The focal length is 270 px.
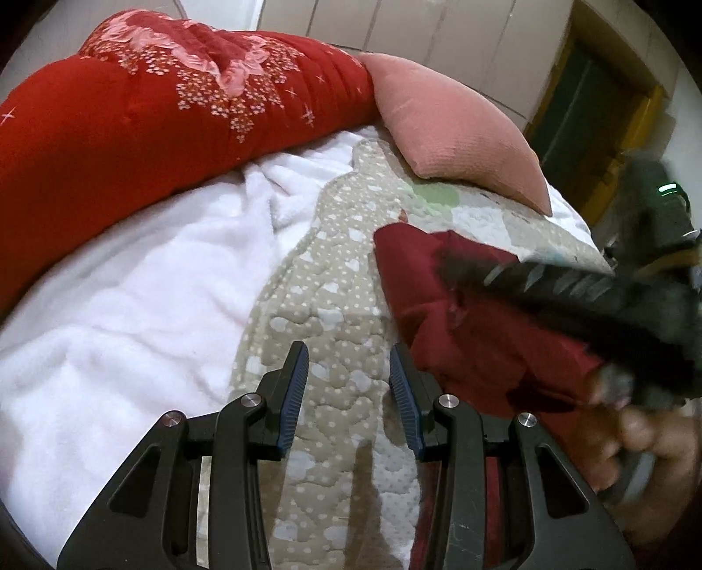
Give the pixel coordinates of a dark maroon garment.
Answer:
[474, 347]

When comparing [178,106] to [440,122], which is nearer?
[178,106]

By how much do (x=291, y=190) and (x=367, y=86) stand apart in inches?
13.84

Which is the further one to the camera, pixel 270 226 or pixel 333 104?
pixel 333 104

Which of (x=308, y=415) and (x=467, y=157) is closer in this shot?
(x=308, y=415)

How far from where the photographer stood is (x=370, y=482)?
4.58 inches

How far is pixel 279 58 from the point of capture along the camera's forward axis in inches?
10.42

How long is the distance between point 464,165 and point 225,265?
1.125ft

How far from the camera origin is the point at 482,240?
1.036 ft

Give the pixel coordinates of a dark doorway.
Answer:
(596, 110)

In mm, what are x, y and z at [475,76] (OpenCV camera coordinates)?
(886, -1446, 1275)

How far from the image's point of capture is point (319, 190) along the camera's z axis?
279 millimetres

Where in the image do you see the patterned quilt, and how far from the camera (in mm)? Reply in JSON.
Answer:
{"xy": [333, 281], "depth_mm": 204}

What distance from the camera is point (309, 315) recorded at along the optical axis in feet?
0.58

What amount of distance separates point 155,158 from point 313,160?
0.710 feet

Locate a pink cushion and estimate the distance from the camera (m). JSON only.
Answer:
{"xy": [451, 131], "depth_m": 0.322}

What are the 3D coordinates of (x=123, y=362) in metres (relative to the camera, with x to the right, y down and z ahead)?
(-0.130, 0.044, 0.113)

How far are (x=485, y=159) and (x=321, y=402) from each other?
16.04 inches

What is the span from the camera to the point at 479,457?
0.05 metres

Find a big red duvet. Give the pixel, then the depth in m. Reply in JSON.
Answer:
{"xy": [153, 110], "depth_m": 0.135}

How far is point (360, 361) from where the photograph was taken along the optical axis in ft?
0.55

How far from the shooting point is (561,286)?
0.13m
